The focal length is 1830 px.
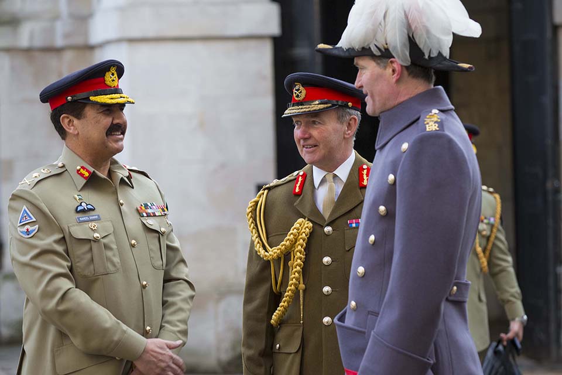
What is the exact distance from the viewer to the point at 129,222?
739 cm

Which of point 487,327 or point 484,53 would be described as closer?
point 487,327

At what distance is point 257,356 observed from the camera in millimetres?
7266

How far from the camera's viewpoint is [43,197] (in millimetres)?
7016

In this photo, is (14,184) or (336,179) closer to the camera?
(336,179)

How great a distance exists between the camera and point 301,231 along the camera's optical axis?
23.7 ft

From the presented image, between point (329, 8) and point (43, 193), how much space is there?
8.78 meters

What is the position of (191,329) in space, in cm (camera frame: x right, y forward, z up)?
(-70, 1423, -110)

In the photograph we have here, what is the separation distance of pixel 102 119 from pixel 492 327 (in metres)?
11.4

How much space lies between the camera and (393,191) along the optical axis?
5.11 meters

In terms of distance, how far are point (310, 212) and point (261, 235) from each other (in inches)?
10.0

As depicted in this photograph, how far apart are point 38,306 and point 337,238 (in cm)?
123

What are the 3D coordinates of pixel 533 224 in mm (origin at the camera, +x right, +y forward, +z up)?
(2082, 15109, -306)

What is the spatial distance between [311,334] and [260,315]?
10.2 inches

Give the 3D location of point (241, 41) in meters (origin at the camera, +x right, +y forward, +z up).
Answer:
(-0.31, 14.41, 1.14)

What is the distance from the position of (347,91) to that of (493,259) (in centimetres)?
455

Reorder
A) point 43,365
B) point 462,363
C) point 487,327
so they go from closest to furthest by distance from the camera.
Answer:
point 462,363
point 43,365
point 487,327

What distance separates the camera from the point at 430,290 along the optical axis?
477cm

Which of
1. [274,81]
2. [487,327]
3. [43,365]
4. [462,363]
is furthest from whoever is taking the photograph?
[274,81]

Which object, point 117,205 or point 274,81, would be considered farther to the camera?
point 274,81

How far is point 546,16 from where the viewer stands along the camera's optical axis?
48.8 ft

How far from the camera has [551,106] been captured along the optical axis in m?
14.9

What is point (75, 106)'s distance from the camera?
744cm
